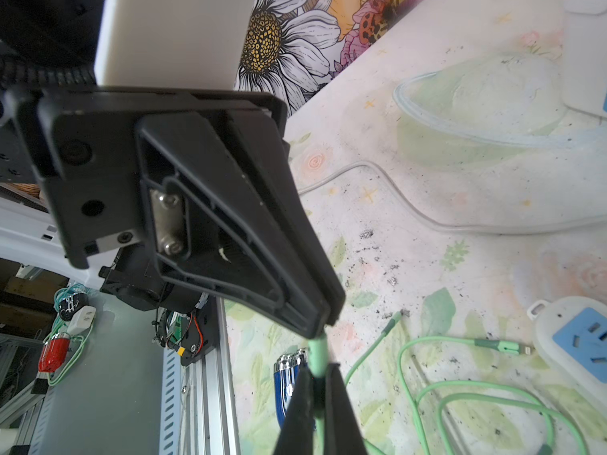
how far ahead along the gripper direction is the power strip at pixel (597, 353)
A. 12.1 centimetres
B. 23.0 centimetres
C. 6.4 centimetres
C. 6.4 centimetres
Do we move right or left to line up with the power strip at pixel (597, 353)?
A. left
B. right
B. right
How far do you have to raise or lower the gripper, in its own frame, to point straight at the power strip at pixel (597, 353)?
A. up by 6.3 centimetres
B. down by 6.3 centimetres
B. down by 6.3 centimetres
